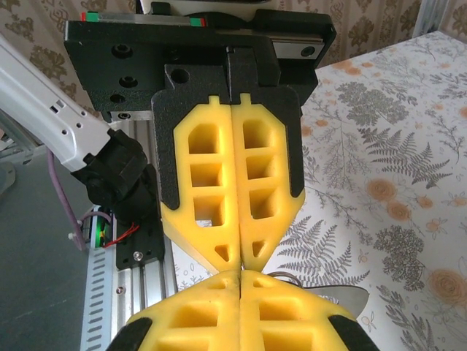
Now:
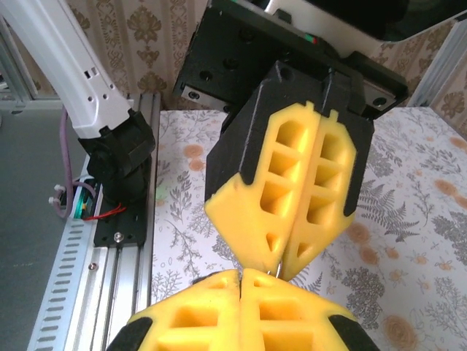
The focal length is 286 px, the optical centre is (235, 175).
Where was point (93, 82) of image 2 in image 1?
[62, 115]
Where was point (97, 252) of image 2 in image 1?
[122, 275]
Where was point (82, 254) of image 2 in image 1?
[108, 281]
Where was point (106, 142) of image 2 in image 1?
[93, 169]
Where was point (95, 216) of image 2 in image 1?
[113, 241]
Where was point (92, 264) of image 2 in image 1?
[119, 288]
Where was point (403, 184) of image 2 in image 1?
[422, 124]
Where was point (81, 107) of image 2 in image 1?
[59, 143]
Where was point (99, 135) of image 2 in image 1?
[85, 164]
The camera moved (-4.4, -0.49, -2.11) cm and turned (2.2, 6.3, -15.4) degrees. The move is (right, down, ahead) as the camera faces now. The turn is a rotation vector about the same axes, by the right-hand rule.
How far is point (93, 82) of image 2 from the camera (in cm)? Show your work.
Match in image 1: (62, 115)
Lens distortion: small
Corrected for the turn = (62, 115) rotated by (-2.2, -6.3, 15.4) degrees = (41, 72)
Disparity in x = 41 − 93 = -52 px
Pixels from centre = 41 − 235 = -194 px
Depth = (focal length × move right − pixels from centre × move ahead) ÷ disparity = (286 × (-4.4) − (-194) × (-2.11)) ÷ (-52) = (-1258.4 − 409.34) ÷ (-52) = -1667.74 ÷ (-52) = 32.1 cm
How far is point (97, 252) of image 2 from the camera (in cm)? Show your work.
Match in image 1: (122, 275)
Lens distortion: small
Corrected for the turn = (122, 275) rotated by (-2.2, -6.3, 15.4) degrees = (56, 253)
Disparity in x = 56 − 97 = -41 px
Pixels from centre = 56 − 235 = -179 px
Depth = (focal length × move right − pixels from centre × move ahead) ÷ disparity = (286 × (-4.4) − (-179) × (-2.11)) ÷ (-41) = (-1258.4 − 377.69) ÷ (-41) = -1636.09 ÷ (-41) = 39.9 cm
